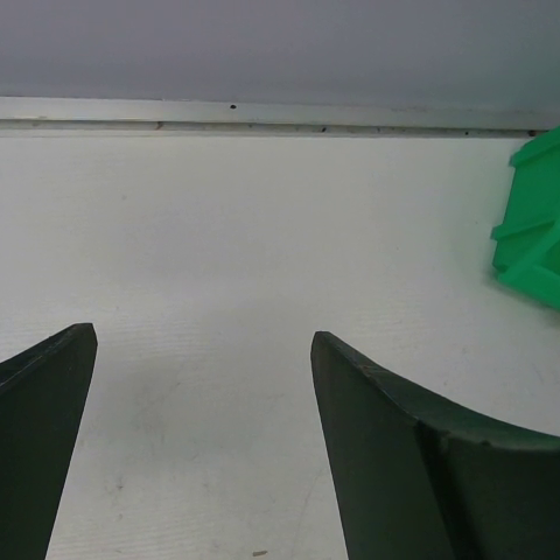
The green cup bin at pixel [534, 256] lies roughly 38.5 centimeters from the fingertips.
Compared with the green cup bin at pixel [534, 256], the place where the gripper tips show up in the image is lower.
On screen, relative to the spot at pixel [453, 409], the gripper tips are higher.
